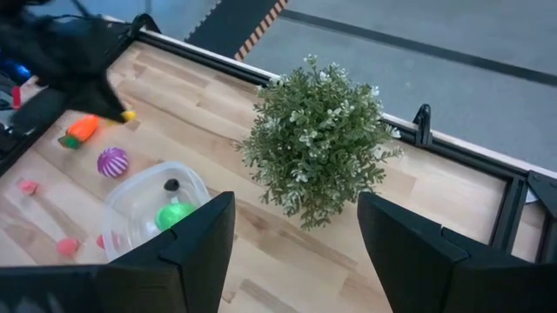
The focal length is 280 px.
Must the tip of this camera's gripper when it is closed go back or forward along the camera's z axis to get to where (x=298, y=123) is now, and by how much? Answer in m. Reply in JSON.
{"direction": "forward", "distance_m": 0.179}

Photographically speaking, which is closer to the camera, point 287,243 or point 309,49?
point 287,243

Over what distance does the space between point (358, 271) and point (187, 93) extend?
0.477 metres

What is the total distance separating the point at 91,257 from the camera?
47.7cm

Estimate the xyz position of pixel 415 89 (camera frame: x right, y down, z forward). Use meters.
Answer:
(0.772, -0.368, 1.573)

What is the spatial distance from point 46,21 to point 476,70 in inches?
74.50

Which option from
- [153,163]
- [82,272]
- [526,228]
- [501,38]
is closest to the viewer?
[82,272]

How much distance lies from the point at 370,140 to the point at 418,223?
246mm

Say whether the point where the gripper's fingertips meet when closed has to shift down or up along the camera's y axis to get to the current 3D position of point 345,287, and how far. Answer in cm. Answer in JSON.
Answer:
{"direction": "down", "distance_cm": 16.8}

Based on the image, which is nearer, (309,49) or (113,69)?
(113,69)

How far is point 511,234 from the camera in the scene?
0.382 metres

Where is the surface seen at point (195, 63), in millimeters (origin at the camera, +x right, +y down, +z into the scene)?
(-186, -210, 646)

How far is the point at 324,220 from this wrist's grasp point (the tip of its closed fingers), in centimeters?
24.2

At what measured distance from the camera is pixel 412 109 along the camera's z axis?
151.9 centimetres

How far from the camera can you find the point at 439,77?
1589 mm

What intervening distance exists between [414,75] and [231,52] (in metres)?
1.125

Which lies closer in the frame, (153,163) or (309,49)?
(153,163)

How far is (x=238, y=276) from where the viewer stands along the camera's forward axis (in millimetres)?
429

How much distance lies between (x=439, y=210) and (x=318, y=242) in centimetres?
19.1

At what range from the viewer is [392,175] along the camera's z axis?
464 mm

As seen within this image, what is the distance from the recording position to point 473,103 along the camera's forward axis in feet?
4.874

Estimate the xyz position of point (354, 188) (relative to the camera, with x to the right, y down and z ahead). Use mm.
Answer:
(87, 36, 317)

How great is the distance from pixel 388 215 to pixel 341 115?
0.691ft

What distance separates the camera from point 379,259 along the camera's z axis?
9.1cm

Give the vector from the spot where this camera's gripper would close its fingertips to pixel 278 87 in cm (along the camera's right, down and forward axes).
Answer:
(-0.8, -9.6, 21.1)

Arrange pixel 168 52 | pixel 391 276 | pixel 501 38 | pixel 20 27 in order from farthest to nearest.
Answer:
1. pixel 501 38
2. pixel 168 52
3. pixel 20 27
4. pixel 391 276

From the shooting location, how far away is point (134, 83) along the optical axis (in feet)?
2.126
